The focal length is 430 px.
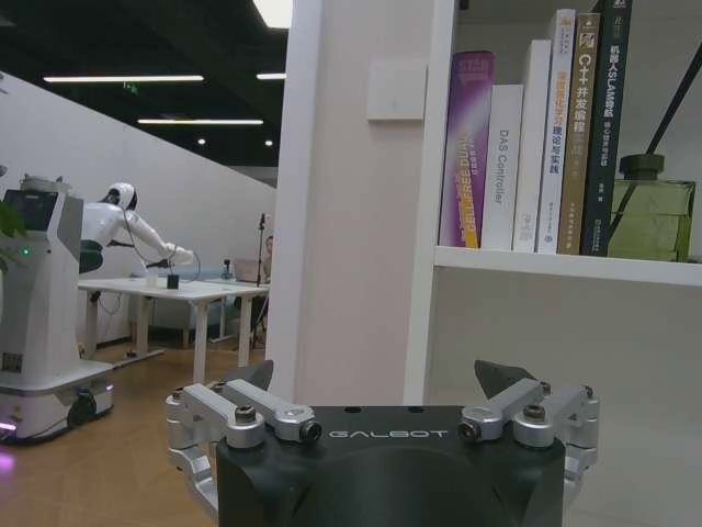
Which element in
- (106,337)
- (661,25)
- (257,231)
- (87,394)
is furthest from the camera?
(257,231)

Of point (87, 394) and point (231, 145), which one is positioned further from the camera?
point (231, 145)

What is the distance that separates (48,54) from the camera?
5.96 meters

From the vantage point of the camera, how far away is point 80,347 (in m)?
3.22

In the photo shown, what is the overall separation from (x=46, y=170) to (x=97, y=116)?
0.69 metres

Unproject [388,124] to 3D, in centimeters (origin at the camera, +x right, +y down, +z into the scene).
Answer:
(5.8, -21.4, 63.8)

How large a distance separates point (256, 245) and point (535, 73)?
5662 millimetres

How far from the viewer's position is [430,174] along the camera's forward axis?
0.39 meters

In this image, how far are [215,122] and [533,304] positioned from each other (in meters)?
6.34

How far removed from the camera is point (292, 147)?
26.00 inches

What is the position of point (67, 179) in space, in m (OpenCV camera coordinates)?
(-2.254, -0.712, 3.414)

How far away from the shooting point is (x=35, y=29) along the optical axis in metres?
5.17

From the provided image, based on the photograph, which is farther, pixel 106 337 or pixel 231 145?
pixel 231 145

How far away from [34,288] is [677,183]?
2.49 meters

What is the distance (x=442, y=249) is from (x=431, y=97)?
138mm

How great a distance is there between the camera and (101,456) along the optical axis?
79.74 inches

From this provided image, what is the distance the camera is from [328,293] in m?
0.66

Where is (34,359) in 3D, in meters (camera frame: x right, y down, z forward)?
(-1.537, 0.443, 2.085)

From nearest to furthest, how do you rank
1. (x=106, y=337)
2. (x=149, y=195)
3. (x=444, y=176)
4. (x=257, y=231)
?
(x=444, y=176), (x=106, y=337), (x=149, y=195), (x=257, y=231)

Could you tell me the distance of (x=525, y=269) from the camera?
37.9 centimetres

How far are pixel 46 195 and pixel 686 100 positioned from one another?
2452mm

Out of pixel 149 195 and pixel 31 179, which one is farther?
pixel 149 195

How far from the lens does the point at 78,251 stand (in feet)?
7.33
